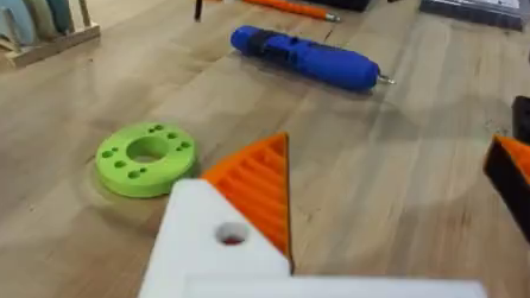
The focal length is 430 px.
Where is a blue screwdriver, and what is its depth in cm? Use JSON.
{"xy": [333, 64], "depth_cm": 53.2}
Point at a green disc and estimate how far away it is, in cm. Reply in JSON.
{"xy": [145, 158], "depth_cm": 41.1}
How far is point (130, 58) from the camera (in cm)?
56.6
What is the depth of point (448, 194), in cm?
41.6
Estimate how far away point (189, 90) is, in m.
0.518
